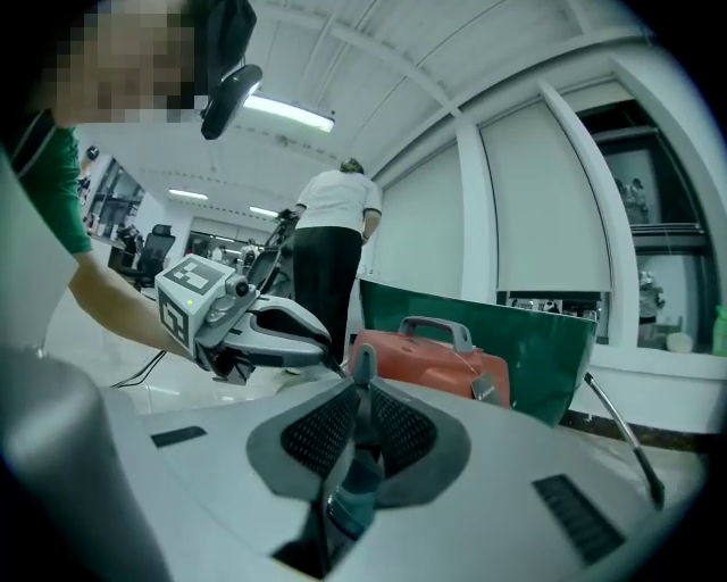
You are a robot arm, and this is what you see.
Question: how much deeper in the frame is the point at (x=389, y=325) than the point at (x=429, y=331)
Answer: by 16.8 cm

Question: The point at (x=485, y=202) vs the point at (x=381, y=305): is the first one farther from the camera?
Answer: Yes

Question: So which is further, the point at (x=384, y=276) or the point at (x=309, y=171)?
Answer: That would be the point at (x=309, y=171).

Question: What distance separates the point at (x=277, y=305) from the camera?
Answer: Somewhere near 19.6 cm.

Question: How much is the distance from the point at (x=485, y=202) to the point at (x=384, y=276)?
Answer: Approximately 146.4 cm.

